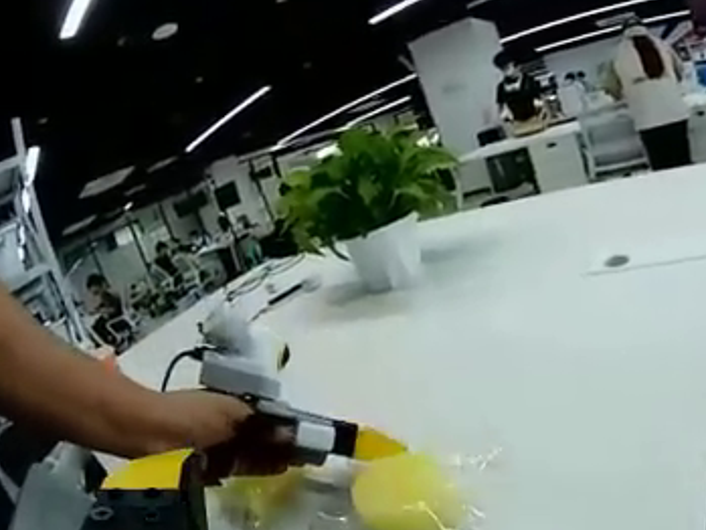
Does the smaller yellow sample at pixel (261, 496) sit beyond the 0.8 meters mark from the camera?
No.
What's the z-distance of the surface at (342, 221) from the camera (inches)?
The surface at (342, 221) sits about 32.6 inches away.
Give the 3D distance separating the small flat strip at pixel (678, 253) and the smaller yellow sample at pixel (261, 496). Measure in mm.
approx 613 millimeters
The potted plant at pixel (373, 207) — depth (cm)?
Around 80.7 centimeters.
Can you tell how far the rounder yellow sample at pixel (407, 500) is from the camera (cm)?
That's 27.0 centimeters.
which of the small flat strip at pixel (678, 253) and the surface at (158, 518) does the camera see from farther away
My answer is the small flat strip at pixel (678, 253).
